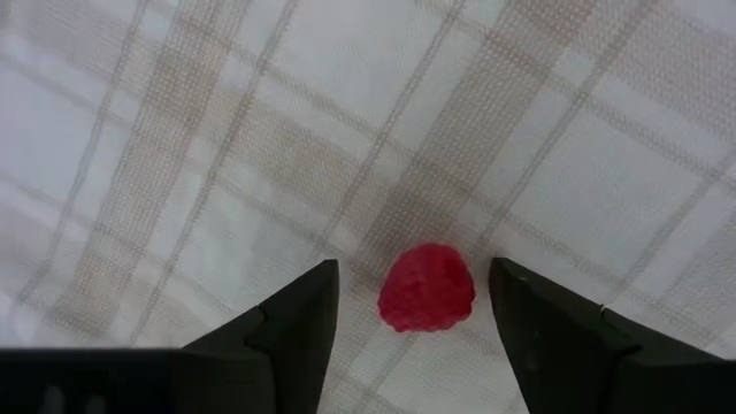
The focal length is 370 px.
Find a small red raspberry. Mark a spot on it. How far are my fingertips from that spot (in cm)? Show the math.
Where the fingertips would meet: at (406, 276), depth: about 11.0 cm
Small red raspberry: at (427, 286), depth: about 9.6 cm
Forward = object depth - fingertip depth = 9.6 - 11.0 = -1.4 cm
Right of the fingertips: about 0.4 cm
Down from the fingertips: about 0.0 cm
Total distance = sqrt(forward^2 + right^2 + down^2) = sqrt((-1.4)^2 + 0.4^2 + 0.0^2) = 1.5 cm
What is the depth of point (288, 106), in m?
0.10
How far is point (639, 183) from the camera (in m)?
0.10
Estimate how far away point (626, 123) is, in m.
0.09
